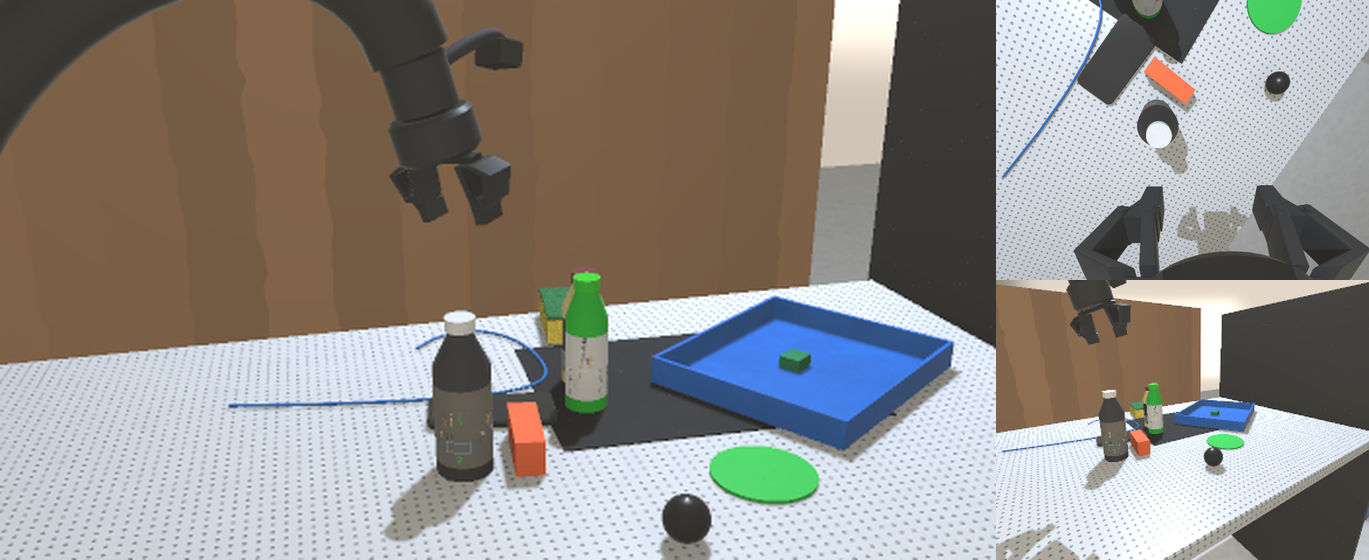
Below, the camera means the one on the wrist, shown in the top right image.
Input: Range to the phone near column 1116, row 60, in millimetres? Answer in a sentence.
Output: In this image, the depth of the phone near column 1116, row 60 is roughly 343 millimetres.
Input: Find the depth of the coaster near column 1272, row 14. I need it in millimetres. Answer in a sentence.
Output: The estimated depth of the coaster near column 1272, row 14 from the camera is 363 millimetres.
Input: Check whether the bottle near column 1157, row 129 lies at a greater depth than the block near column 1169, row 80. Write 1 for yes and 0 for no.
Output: 0
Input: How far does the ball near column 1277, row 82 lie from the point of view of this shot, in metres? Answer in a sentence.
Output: From the lens, the ball near column 1277, row 82 is about 0.36 metres away.
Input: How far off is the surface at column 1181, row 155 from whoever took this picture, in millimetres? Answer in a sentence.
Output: The z-distance from the camera to the surface at column 1181, row 155 is 418 millimetres.
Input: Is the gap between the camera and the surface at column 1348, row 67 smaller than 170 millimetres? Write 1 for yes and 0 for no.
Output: 0
